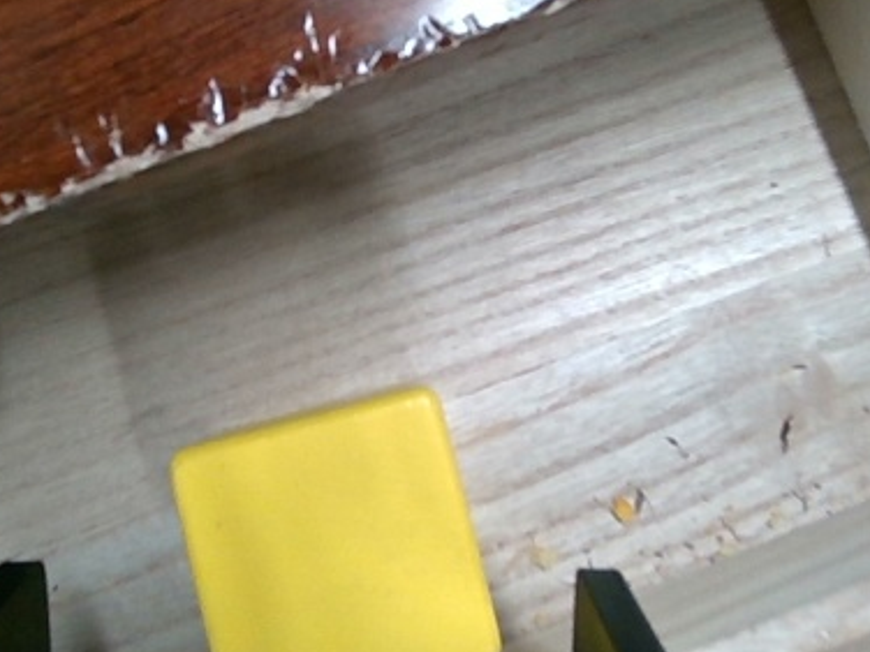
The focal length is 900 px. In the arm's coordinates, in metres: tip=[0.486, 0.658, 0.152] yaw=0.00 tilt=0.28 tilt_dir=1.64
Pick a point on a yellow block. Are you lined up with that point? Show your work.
Yellow block: at (343, 595)
Spot straight below the gripper: (319, 590)
Offset right in the picture ≈ 0.005 m
Offset up in the picture ≈ 0.001 m
Picture right, in the arm's axes = (cos(yaw), sin(yaw)) = (cos(0.00), sin(0.00)) = (1.000, 0.000)
Picture up, in the arm's axes = (-sin(yaw), cos(yaw)) = (0.000, 1.000)
Move = offset right × picture right + offset up × picture up = 0.005 × (1.000, 0.000) + 0.001 × (0.000, 1.000) = (0.005, 0.001) m
Goal = tip + move = (0.486, 0.658) + (0.005, 0.001) = (0.491, 0.659) m
Length of the move = √(0.005² + 0.001²) = 0.005 m
Lined up (within 0.02 m)? 0.005 < 0.02, so yes
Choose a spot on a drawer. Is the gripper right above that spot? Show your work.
Drawer: at (734, 239)
Spot straight below the gripper: (319, 590)
Offset right in the picture ≈ 0.096 m
Offset up in the picture ≈ 0.071 m
Picture right, in the arm's axes = (cos(yaw), sin(yaw)) = (cos(0.00), sin(0.00)) = (1.000, 0.000)
Picture up, in the arm's axes = (-sin(yaw), cos(yaw)) = (0.000, 1.000)
Move = offset right × picture right + offset up × picture up = 0.096 × (1.000, 0.000) + 0.071 × (0.000, 1.000) = (0.096, 0.071) m
Goal = tip + move = (0.486, 0.658) + (0.096, 0.071) = (0.582, 0.729) m
Length of the move = √(0.096² + 0.071²) = 0.119 m
Lined up (within 0.02 m)? 0.119 ≥ 0.02, so no
